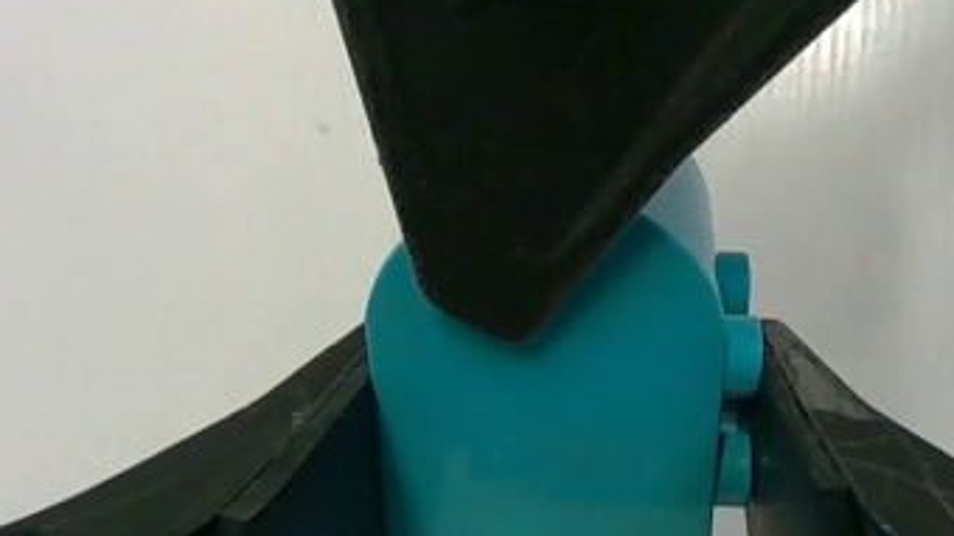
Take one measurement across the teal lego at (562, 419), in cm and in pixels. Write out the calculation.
True size ≈ 4.2 cm
Edges: (384, 453), (756, 384)
Size in pixels = √((756 − 384)² + (453 − 384)²) = 378 px
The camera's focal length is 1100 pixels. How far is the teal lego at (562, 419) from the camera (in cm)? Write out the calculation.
Depth = focal length × true size / size in pixels = 1100 × 4.2 / 378 = 12.2 cm
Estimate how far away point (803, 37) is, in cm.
8.5
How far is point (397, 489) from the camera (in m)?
0.12
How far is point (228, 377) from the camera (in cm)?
36.8
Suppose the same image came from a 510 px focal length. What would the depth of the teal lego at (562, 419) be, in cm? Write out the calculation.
Depth = focal length × true size / size in pixels = 510 × 4.2 / 378 = 5.7 cm
